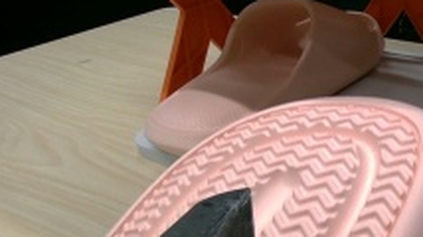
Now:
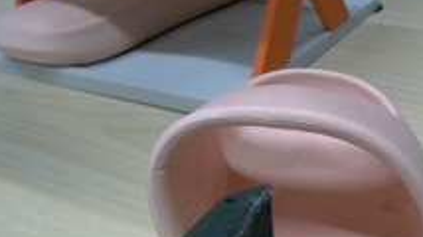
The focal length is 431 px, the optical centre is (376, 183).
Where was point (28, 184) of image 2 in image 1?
out of view
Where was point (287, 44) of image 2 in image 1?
out of view
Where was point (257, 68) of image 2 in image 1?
out of view
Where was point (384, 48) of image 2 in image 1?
out of view
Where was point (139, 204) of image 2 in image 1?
out of view
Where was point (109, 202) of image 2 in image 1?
out of view
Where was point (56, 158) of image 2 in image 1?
out of view
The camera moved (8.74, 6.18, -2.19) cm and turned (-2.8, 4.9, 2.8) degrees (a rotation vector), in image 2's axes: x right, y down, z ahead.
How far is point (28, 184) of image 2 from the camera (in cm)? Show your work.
Match in image 1: out of view, so can't triangulate
Depth by eye ≈ 22.4 cm
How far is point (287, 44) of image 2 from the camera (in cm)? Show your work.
Match in image 1: out of view, so can't triangulate
Depth by eye ≈ 29.7 cm
